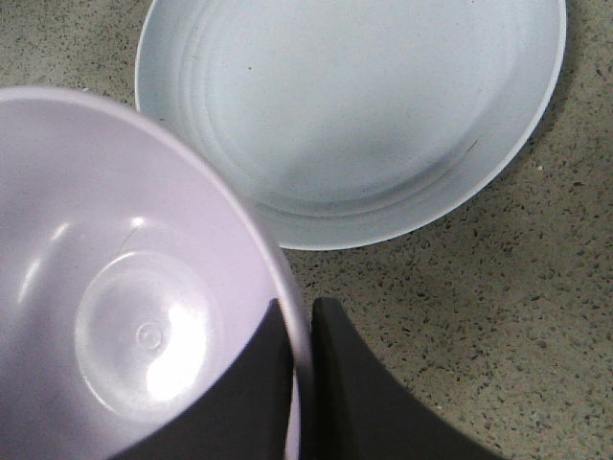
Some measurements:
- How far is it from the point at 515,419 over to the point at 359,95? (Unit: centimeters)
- 16.7 centimeters
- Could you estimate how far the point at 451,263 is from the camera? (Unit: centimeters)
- 22.2 centimeters
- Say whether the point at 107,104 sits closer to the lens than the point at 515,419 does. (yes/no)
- yes
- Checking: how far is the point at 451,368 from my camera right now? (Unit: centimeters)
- 21.1 centimeters
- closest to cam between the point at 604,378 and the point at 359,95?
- the point at 604,378
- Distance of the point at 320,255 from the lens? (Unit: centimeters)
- 24.0 centimeters
